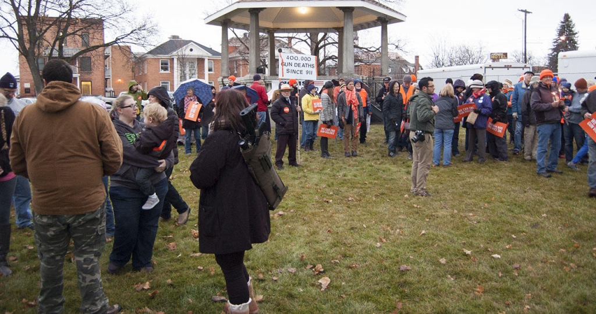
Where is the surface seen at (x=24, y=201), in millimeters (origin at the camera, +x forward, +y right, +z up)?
(6402, -3929, -644)

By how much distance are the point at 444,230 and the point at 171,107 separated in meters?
4.11

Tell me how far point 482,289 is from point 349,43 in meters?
15.5

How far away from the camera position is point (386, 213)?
714 centimetres

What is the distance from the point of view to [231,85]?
14211mm

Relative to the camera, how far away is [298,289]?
462 centimetres

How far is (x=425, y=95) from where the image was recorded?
26.6ft

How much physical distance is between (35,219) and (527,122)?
1061cm

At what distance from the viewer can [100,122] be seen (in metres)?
3.46

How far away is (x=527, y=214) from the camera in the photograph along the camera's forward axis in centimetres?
702

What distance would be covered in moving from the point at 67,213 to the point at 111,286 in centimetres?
157

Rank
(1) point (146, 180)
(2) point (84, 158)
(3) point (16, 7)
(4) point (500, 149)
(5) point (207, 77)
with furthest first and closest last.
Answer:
(5) point (207, 77)
(3) point (16, 7)
(4) point (500, 149)
(1) point (146, 180)
(2) point (84, 158)

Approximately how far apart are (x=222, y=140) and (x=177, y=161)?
2801 mm

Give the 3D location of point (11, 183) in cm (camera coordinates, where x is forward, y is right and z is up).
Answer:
(497, -319, -30)

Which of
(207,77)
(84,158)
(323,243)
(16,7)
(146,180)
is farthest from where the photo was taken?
(207,77)

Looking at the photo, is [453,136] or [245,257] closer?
[245,257]

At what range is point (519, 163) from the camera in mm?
11062

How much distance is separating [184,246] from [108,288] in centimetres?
132

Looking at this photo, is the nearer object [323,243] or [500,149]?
[323,243]

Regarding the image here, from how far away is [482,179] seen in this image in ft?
31.3

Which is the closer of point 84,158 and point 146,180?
point 84,158

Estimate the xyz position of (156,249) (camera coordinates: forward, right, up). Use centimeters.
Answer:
(576, -183, -119)

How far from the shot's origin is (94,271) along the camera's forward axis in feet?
12.0
